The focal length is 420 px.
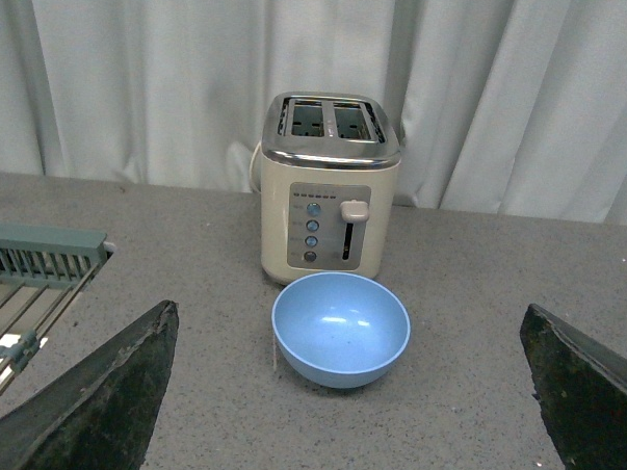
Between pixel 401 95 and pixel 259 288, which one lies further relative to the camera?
pixel 401 95

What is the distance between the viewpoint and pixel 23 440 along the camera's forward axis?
0.190 ft

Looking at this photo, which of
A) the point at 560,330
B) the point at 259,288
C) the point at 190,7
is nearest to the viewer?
the point at 560,330

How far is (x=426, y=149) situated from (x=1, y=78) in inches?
27.01

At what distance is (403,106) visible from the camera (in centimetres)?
61.7

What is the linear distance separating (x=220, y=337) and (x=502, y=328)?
0.325 meters

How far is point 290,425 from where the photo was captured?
0.362 m

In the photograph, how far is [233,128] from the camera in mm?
691

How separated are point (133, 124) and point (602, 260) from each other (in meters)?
0.782

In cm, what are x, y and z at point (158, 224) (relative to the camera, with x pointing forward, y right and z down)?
(63.7, -23.9, -1.7)

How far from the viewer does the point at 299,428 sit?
1.179 feet

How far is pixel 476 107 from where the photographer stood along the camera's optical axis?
0.629 m

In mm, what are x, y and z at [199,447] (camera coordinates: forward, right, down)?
(339, -95, 176)

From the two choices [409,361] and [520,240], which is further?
[520,240]

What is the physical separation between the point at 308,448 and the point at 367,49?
1.679ft

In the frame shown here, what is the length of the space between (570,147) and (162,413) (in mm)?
671

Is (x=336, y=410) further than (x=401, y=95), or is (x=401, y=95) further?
(x=401, y=95)

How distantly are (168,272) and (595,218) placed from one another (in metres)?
0.704

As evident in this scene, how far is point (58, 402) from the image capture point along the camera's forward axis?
2.54 inches

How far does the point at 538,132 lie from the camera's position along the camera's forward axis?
0.644 m

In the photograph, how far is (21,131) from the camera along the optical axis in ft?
2.324

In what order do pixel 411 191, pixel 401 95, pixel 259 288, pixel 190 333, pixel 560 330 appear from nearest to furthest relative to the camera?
pixel 560 330 → pixel 190 333 → pixel 259 288 → pixel 401 95 → pixel 411 191

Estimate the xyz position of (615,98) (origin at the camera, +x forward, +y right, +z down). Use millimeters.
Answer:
(603, 436, -198)
